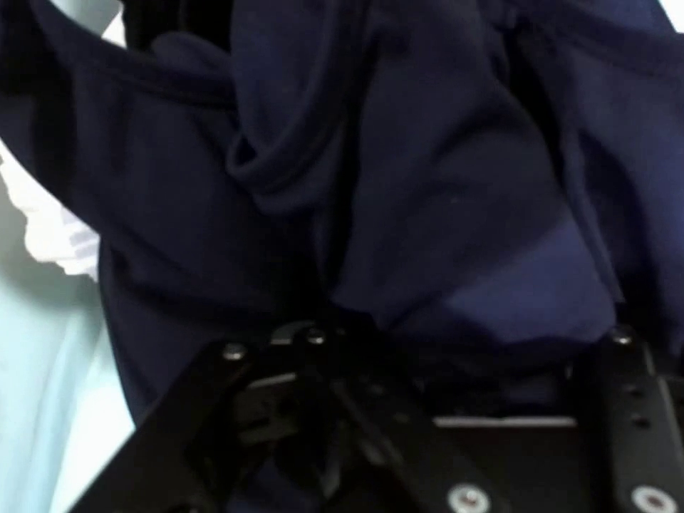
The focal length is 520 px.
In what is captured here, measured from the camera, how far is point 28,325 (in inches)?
13.54

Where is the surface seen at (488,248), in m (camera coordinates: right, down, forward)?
(0.031, -0.002, 0.111)

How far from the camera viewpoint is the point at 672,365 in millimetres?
121

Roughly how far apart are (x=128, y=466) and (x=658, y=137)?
5.12 inches

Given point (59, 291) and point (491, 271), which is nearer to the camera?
point (491, 271)

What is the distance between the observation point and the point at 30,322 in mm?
344

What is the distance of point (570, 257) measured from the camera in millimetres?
112

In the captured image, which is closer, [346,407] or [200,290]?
[346,407]

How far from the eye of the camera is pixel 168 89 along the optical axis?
130mm

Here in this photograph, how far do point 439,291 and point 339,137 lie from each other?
4.0 cm

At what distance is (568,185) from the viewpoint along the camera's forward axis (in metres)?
0.125

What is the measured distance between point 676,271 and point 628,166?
0.028 metres

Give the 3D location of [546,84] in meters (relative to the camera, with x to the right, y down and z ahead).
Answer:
(0.049, -0.041, 0.126)

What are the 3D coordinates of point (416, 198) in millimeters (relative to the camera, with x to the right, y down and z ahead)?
(16, -13, 113)

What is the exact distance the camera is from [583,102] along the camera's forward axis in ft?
0.404

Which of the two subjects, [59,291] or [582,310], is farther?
[59,291]

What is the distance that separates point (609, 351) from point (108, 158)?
0.129 m

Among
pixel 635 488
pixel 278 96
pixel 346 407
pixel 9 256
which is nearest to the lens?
pixel 635 488

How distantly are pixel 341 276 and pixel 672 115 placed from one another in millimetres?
86

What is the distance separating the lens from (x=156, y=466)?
0.276 feet

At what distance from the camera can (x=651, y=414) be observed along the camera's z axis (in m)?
0.090

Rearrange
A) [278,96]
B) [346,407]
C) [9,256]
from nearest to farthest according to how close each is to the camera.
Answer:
[346,407]
[278,96]
[9,256]

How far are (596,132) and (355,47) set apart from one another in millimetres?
60
